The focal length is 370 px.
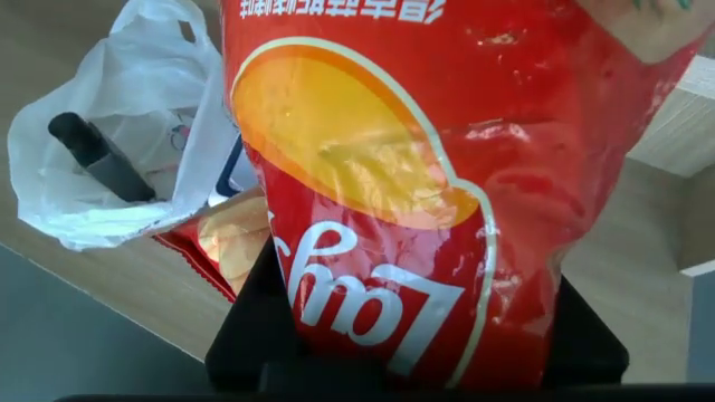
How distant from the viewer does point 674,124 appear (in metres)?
0.453

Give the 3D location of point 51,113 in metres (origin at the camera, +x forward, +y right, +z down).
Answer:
(0.479, -0.403, -0.115)

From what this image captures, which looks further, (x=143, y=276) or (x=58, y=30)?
(x=58, y=30)

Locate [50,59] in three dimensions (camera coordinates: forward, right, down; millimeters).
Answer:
(591, -498, -229)

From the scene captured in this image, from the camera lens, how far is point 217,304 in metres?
0.425

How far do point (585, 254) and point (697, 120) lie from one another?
8.06 inches

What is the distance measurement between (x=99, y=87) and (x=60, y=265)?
24.7cm

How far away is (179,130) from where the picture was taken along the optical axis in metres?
0.514

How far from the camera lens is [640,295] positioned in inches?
17.34

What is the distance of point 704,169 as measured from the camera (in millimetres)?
484

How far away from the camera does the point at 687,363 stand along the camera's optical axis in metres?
0.409

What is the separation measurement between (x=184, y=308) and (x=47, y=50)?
20.37 inches

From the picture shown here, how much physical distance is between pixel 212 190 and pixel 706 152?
612 mm

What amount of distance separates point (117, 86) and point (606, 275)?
0.710 metres

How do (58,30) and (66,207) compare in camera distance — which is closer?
(66,207)

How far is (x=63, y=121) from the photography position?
0.396 metres

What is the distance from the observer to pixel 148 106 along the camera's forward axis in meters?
0.530

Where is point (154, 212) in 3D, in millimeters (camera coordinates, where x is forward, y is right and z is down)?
(400, -222, 14)

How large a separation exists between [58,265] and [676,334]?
741mm

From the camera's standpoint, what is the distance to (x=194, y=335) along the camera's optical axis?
0.412m
